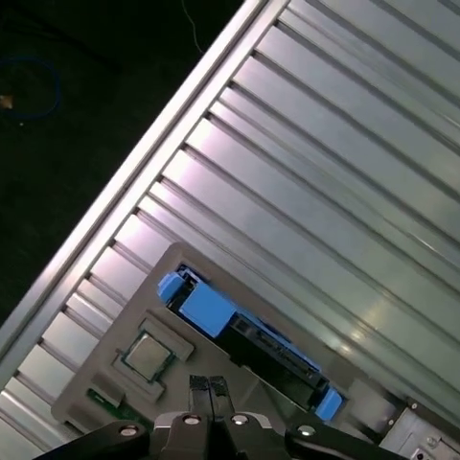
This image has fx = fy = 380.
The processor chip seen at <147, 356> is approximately 35mm in width.
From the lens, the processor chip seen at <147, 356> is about 348mm away.
